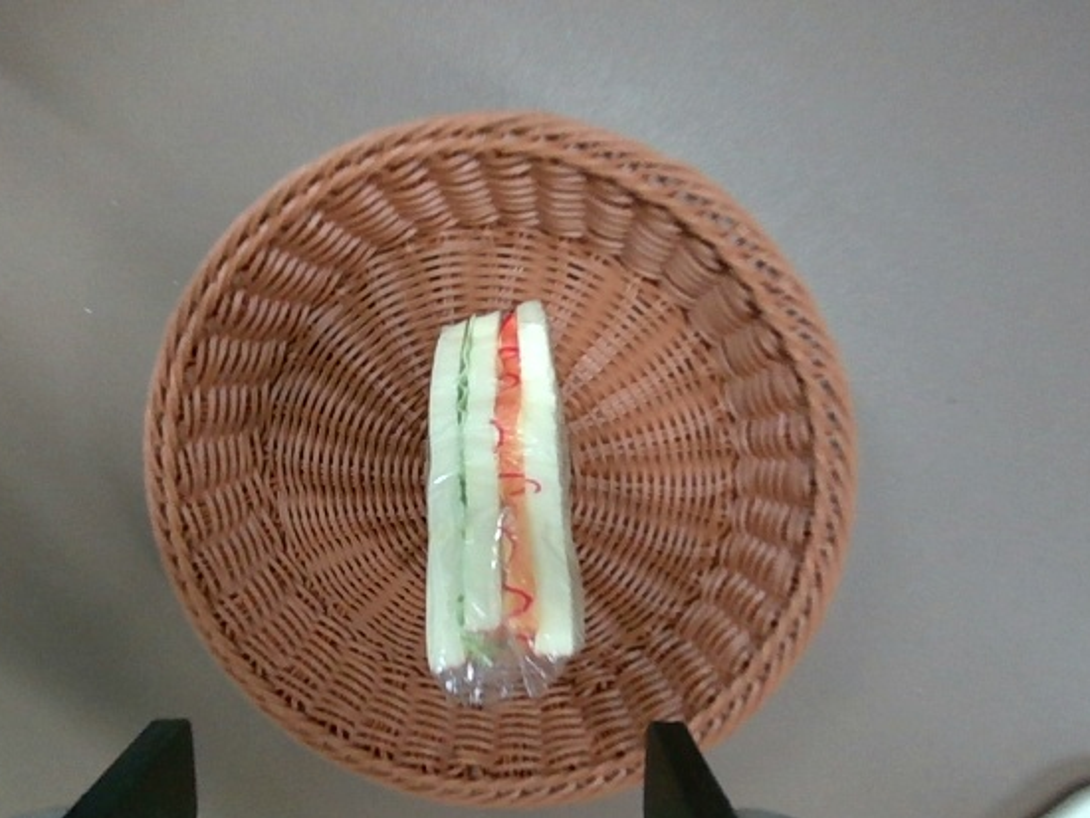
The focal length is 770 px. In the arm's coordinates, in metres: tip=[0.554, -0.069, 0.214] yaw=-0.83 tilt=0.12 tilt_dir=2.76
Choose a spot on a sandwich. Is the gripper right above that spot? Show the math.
Sandwich: pixel (500, 498)
Spot straight below the gripper: (477, 579)
Gap right in the picture ≈ 0.007 m
Gap up in the picture ≈ 0.024 m
Picture right, in the arm's axes = (cos(yaw), sin(yaw)) = (cos(-0.83), sin(-0.83)) = (0.675, -0.738)
Picture up, in the arm's axes = (-sin(yaw), cos(yaw)) = (0.738, 0.675)
Move = gap right * picture right + gap up * picture up = 0.007 * (0.675, -0.738) + 0.024 * (0.738, 0.675) = (0.022, 0.011) m
Goal = tip + move = (0.554, -0.069) + (0.022, 0.011) = (0.576, -0.058) m
Length of the move = sqrt(0.022^2 + 0.011^2) = 0.025 m
Lined up (within 0.02 m)? 0.025 >= 0.02, so no
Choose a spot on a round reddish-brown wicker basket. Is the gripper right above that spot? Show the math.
Round reddish-brown wicker basket: pixel (270, 416)
Spot straight below the gripper: (477, 579)
Gap right in the picture ≈ -0.109 m
Gap up in the picture ≈ 0.040 m
Picture right, in the arm's axes = (cos(yaw), sin(yaw)) = (cos(-0.83), sin(-0.83)) = (0.675, -0.738)
Picture up, in the arm's axes = (-sin(yaw), cos(yaw)) = (0.738, 0.675)
Move = gap right * picture right + gap up * picture up = -0.109 * (0.675, -0.738) + 0.040 * (0.738, 0.675) = (-0.044, 0.107) m
Goal = tip + move = (0.554, -0.069) + (-0.044, 0.107) = (0.510, 0.038) m
Length of the move = sqrt((-0.044)^2 + 0.107^2) = 0.116 m
Lined up (within 0.02 m)? 0.116 >= 0.02, so no
